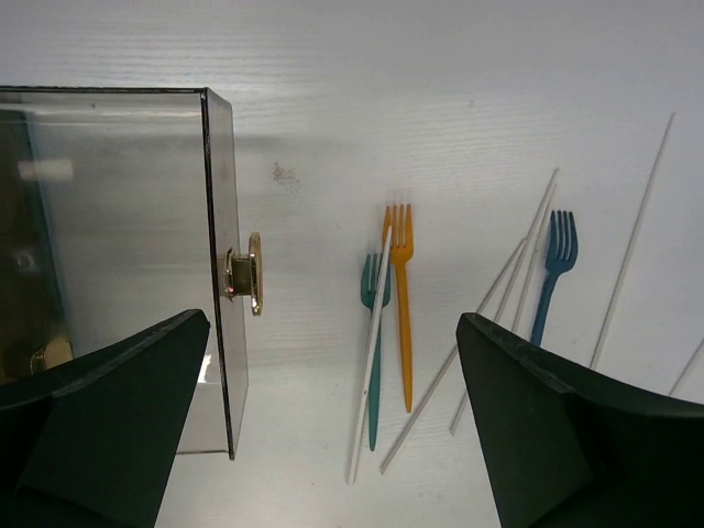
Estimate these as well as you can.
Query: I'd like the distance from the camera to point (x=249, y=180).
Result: ~11.8 inches.
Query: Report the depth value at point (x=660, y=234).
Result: ~13.1 inches.
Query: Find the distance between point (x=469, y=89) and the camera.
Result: ~11.6 inches.
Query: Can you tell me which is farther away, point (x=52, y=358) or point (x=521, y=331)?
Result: Point (x=521, y=331).
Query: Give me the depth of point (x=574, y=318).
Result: ~13.7 inches.
